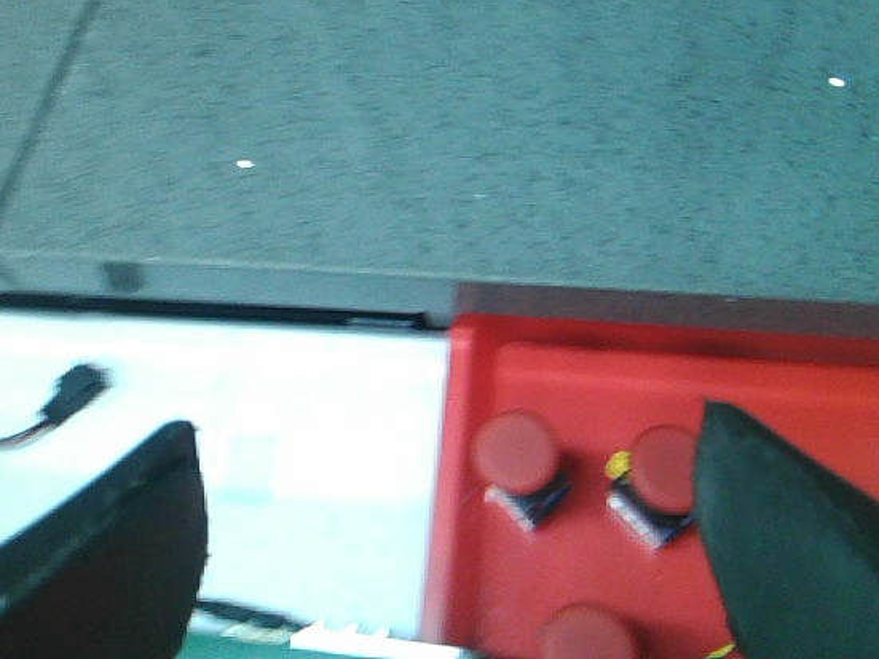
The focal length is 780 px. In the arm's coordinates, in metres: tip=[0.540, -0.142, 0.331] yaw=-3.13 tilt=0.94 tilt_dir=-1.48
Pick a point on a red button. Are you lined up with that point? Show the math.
Red button: pixel (516, 450)
Going straight down, the gripper lands at: (528, 652)
Offset right in the image ≈ 0.000 m
Offset up in the image ≈ 0.080 m
Image right, in the arm's axes = (cos(yaw), sin(yaw)) = (cos(-3.13), sin(-3.13)) = (-1.000, -0.012)
Image up, in the arm's axes = (-sin(yaw), cos(yaw)) = (0.012, -1.000)
Move = offset right × image right + offset up × image up = 0.000 × (-1.000, -0.012) + 0.080 × (0.012, -1.000) = (0.001, -0.080) m
Goal = tip + move = (0.540, -0.142) + (0.001, -0.080) = (0.541, -0.222) m
Distance to move = √(0.001² + (-0.080)²) = 0.080 m
Lined up (within 0.02 m)? 0.080 ≥ 0.02, so no
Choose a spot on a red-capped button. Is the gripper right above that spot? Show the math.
Red-capped button: pixel (583, 631)
Going straight down, the gripper lands at: (528, 652)
Offset right in the image ≈ 0.021 m
Offset up in the image ≈ 0.008 m
Image right, in the arm's axes = (cos(yaw), sin(yaw)) = (cos(-3.13), sin(-3.13)) = (-1.000, -0.012)
Image up, in the arm's axes = (-sin(yaw), cos(yaw)) = (0.012, -1.000)
Move = offset right × image right + offset up × image up = 0.021 × (-1.000, -0.012) + 0.008 × (0.012, -1.000) = (-0.021, -0.008) m
Goal = tip + move = (0.540, -0.142) + (-0.021, -0.008) = (0.519, -0.150) m
Distance to move = √((-0.021)² + (-0.008)²) = 0.022 m
Lined up (within 0.02 m)? 0.022 ≥ 0.02, so no
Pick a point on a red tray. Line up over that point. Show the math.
Red tray: pixel (870, 407)
Going straight down, the gripper lands at: (528, 652)
Offset right in the image ≈ 0.182 m
Offset up in the image ≈ 0.119 m
Image right, in the arm's axes = (cos(yaw), sin(yaw)) = (cos(-3.13), sin(-3.13)) = (-1.000, -0.012)
Image up, in the arm's axes = (-sin(yaw), cos(yaw)) = (0.012, -1.000)
Move = offset right × image right + offset up × image up = 0.182 × (-1.000, -0.012) + 0.119 × (0.012, -1.000) = (-0.181, -0.121) m
Goal = tip + move = (0.540, -0.142) + (-0.181, -0.121) = (0.359, -0.263) m
Distance to move = √((-0.181)² + (-0.121)²) = 0.218 m
Already lined up (within 0.02 m)? 0.218 ≥ 0.02, so no
